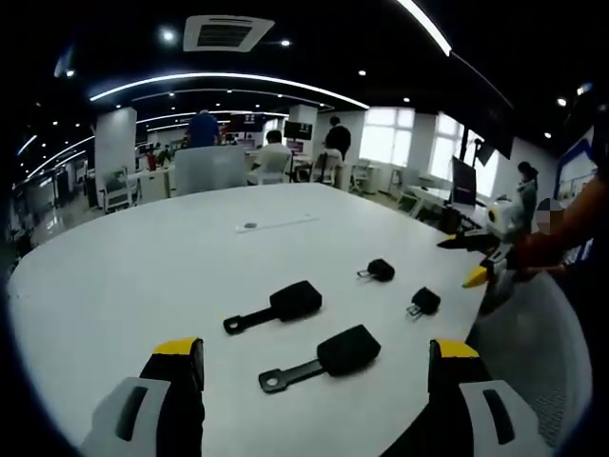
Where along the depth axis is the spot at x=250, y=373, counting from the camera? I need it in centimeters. About 20.5 cm.
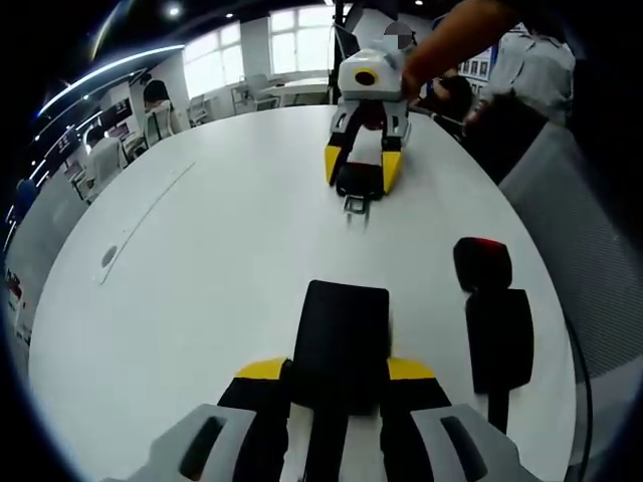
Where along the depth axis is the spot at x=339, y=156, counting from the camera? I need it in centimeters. About 23.3 cm.
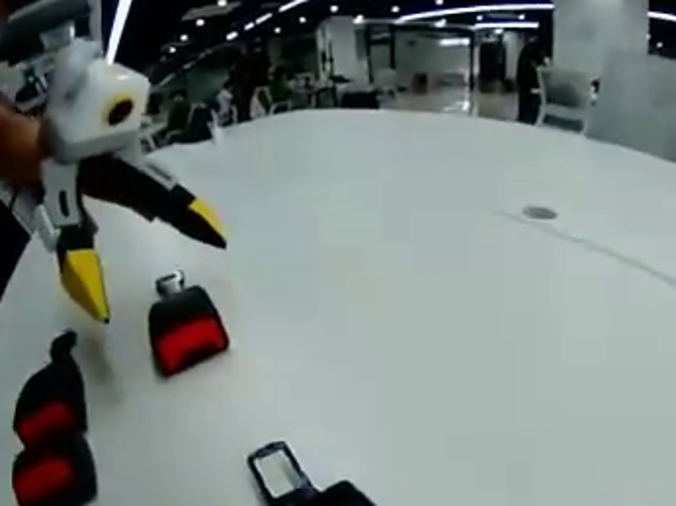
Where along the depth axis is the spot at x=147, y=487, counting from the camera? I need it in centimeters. About 17.1 cm.
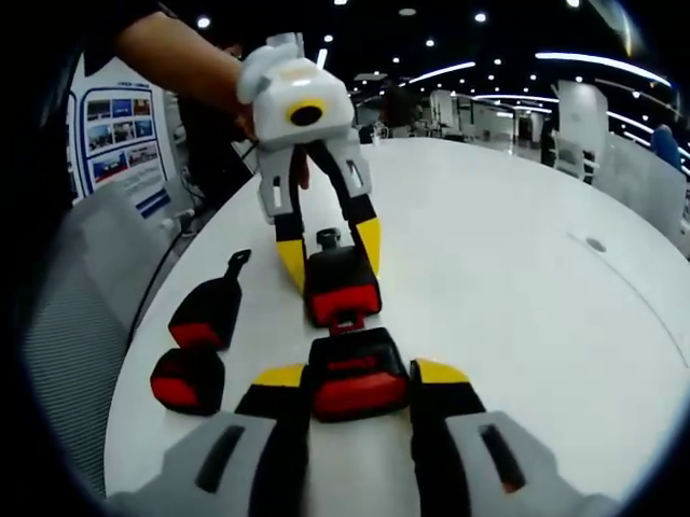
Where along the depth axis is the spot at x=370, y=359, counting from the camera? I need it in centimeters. About 10.7 cm.
